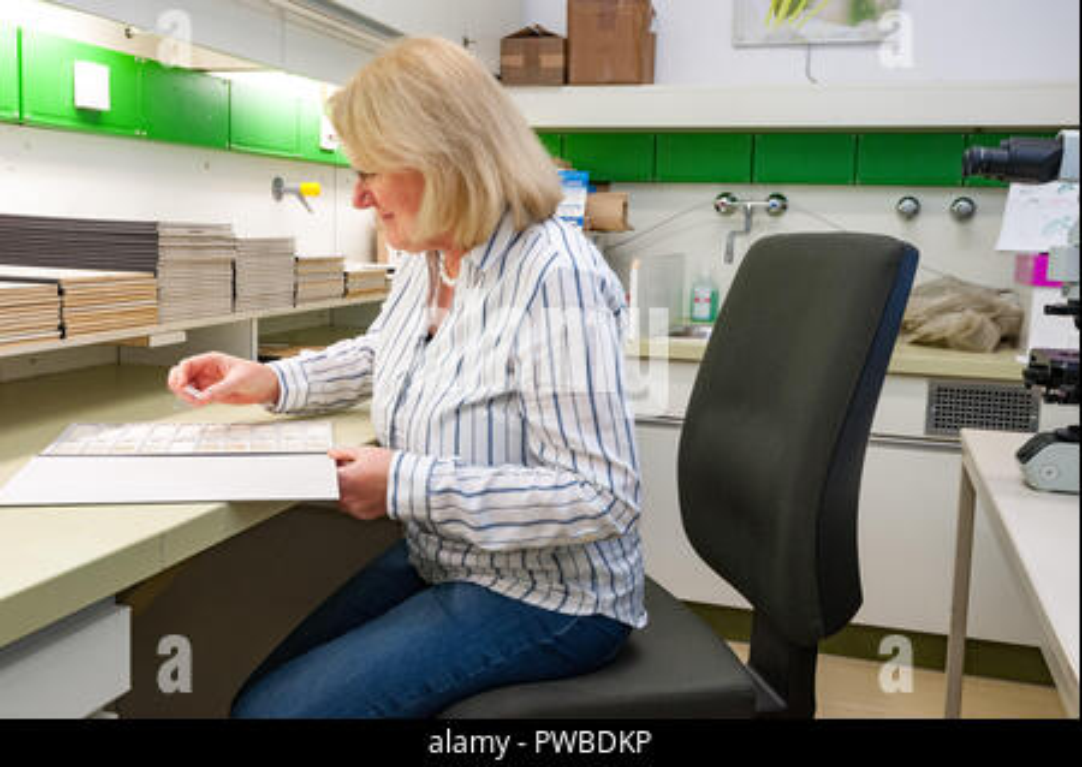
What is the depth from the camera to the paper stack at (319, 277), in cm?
206.4
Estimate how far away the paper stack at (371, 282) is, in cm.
229.1
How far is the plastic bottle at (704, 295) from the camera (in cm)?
288.1
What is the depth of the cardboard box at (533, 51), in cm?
274.4
